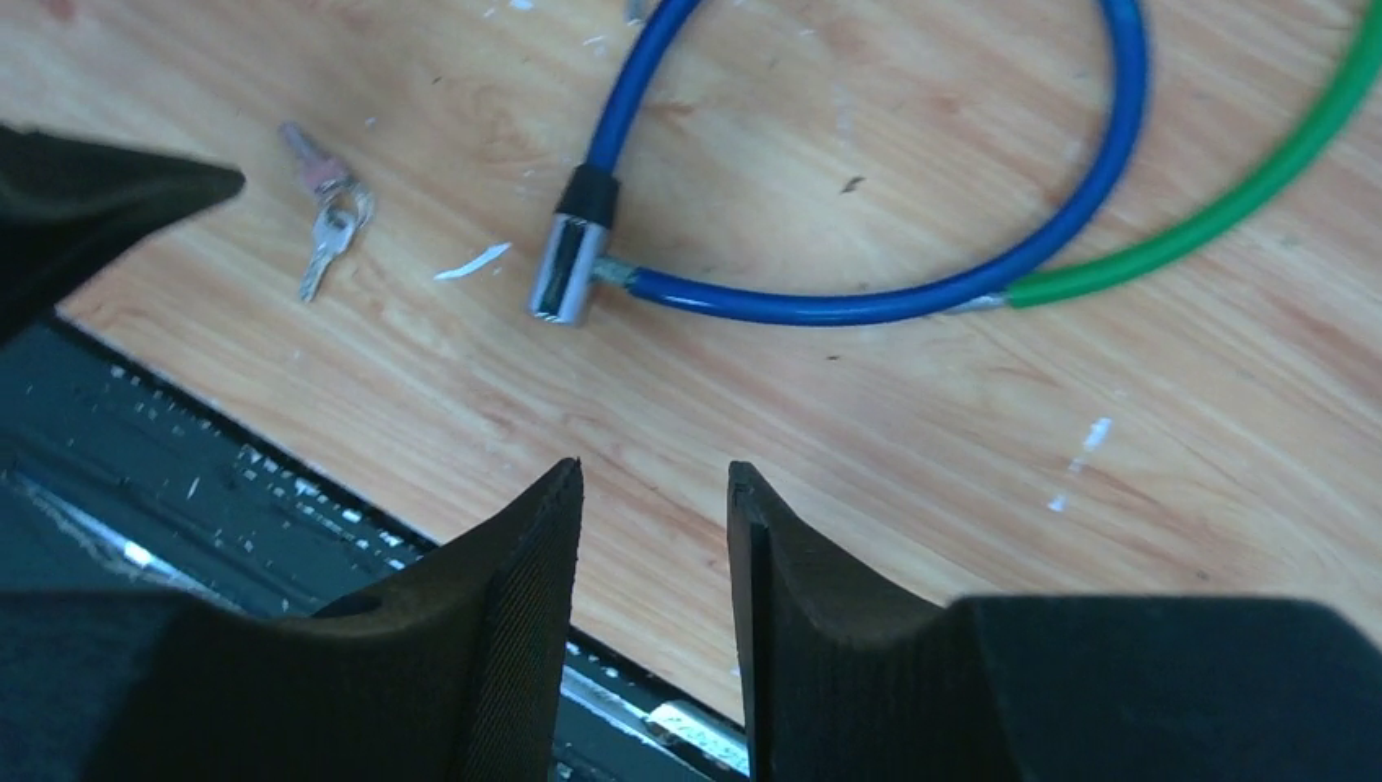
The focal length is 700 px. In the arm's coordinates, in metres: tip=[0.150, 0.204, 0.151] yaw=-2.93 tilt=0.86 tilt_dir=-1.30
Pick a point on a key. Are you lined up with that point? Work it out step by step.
Key: at (333, 232)
Spot straight below the gripper: (693, 431)
Gap right in the picture ≈ -0.150 m
Gap up in the picture ≈ 0.082 m
Picture right, in the arm's axes = (cos(yaw), sin(yaw)) = (cos(-2.93), sin(-2.93)) = (-0.978, -0.210)
Picture up, in the arm's axes = (-sin(yaw), cos(yaw)) = (0.210, -0.978)
Move = gap right × picture right + gap up × picture up = -0.150 × (-0.978, -0.210) + 0.082 × (0.210, -0.978) = (0.164, -0.049) m
Goal = tip + move = (0.150, 0.204) + (0.164, -0.049) = (0.314, 0.155) m
Length of the move = √(0.164² + (-0.049)²) = 0.171 m
Lined up (within 0.02 m)? 0.171 ≥ 0.02, so no
